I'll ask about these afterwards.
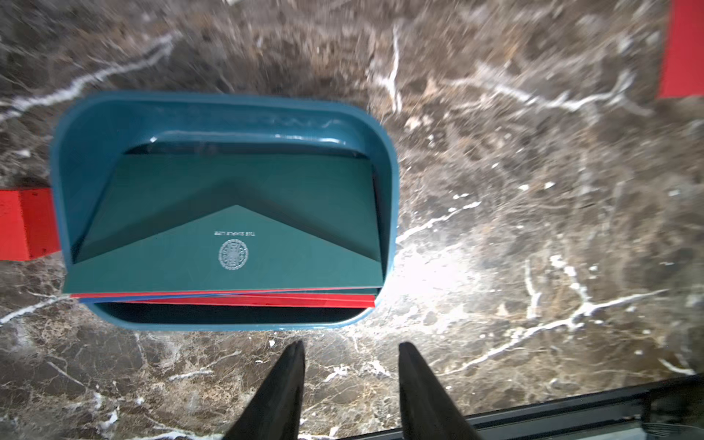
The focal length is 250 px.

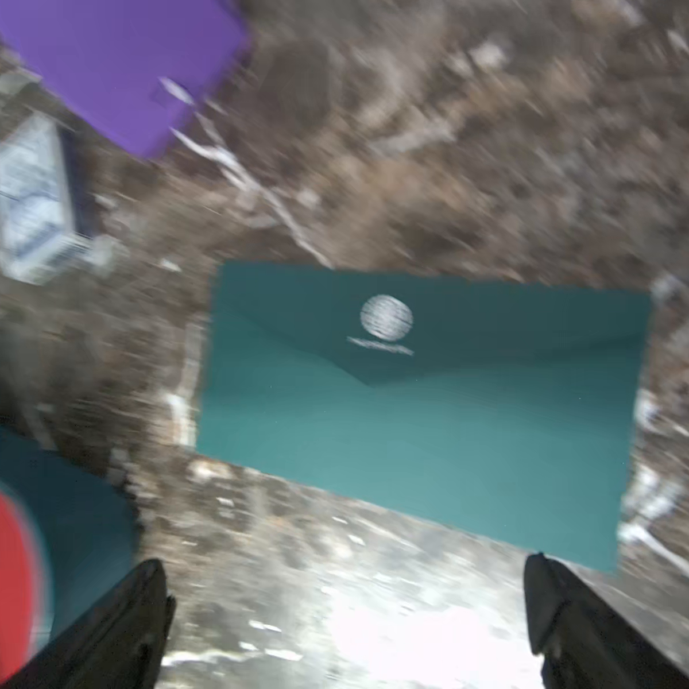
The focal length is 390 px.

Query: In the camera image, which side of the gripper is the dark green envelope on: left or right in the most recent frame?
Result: right
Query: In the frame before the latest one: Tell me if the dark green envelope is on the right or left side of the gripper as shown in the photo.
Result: left
